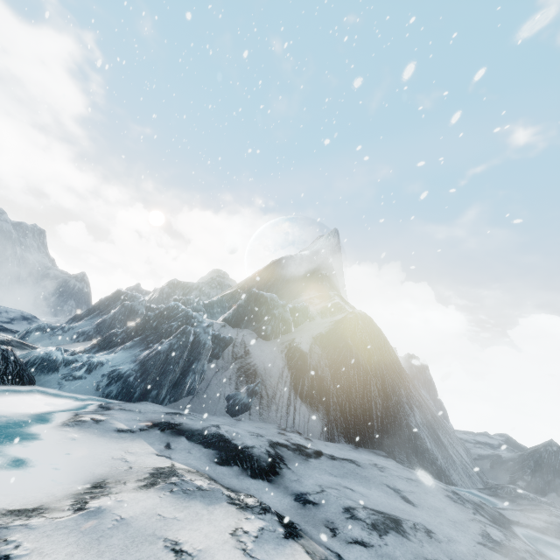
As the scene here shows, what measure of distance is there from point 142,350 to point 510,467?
29022 millimetres

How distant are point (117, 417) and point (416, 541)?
9.33 meters

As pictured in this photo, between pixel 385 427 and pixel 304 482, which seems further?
pixel 385 427

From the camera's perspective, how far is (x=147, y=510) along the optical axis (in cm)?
440

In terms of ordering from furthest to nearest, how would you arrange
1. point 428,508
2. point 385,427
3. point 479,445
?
point 479,445 > point 385,427 > point 428,508

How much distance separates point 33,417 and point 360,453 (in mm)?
14457

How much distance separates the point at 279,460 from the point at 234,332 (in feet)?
46.4

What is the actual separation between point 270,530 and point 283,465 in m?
4.90

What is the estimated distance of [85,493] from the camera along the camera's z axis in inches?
188

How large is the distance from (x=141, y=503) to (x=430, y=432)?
19.9 metres

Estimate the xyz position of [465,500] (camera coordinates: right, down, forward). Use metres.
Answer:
(7.06, 8.43, 10.69)

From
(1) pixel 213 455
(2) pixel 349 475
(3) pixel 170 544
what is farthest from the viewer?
(2) pixel 349 475

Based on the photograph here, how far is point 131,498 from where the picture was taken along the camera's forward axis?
4.68m

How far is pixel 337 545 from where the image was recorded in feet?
17.2

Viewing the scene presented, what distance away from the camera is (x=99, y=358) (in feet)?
48.6

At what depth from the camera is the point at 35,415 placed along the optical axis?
885 centimetres

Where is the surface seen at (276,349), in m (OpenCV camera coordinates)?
(-0.24, 5.36, 21.59)

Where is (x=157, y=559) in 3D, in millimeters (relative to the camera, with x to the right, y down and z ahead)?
(-1492, 3417, 3422)

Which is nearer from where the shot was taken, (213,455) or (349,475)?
(213,455)

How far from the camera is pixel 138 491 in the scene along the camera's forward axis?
16.4 feet

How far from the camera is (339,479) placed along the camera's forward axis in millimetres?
9836

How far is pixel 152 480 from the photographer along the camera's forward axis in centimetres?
554

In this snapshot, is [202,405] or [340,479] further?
[202,405]
